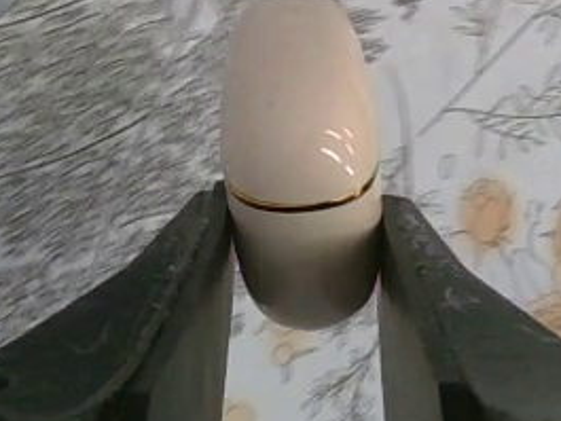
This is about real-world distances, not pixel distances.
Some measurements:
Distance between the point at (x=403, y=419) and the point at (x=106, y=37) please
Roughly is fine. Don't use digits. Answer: Six inches
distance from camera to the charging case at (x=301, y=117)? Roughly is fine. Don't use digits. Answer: Five inches
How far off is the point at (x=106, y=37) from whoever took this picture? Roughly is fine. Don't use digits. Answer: Eight inches
